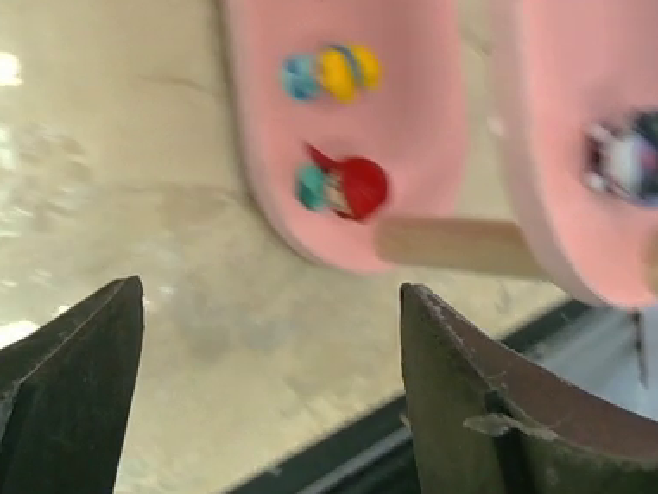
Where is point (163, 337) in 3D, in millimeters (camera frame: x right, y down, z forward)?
(-89, 48, 361)

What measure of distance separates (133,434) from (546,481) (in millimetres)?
321

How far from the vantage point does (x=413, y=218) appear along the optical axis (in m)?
0.406

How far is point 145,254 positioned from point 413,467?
0.841 feet

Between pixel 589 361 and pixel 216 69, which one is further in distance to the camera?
pixel 589 361

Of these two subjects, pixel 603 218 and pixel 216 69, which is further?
pixel 216 69

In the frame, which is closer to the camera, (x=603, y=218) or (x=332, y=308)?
(x=603, y=218)

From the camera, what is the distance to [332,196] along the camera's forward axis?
35.6cm

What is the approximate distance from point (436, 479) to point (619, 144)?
0.164 metres

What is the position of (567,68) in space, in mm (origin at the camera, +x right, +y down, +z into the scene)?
(87, -65, 244)

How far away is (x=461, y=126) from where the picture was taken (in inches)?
18.41

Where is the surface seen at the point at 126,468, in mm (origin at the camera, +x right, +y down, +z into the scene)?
(-104, 114, 353)

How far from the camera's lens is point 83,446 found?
111mm

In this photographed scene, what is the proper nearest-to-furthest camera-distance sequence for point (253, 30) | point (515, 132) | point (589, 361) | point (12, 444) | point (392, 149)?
point (12, 444) < point (515, 132) < point (253, 30) < point (392, 149) < point (589, 361)

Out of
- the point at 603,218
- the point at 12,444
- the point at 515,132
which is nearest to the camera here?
the point at 12,444

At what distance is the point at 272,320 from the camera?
1.340ft

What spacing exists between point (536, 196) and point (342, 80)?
131 millimetres

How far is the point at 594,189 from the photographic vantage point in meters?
0.259

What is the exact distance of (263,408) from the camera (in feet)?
1.340

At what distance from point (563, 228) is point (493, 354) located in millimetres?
158

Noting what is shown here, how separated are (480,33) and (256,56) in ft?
0.801

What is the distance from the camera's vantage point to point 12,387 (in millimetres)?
88

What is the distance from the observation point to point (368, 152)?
41.1 centimetres
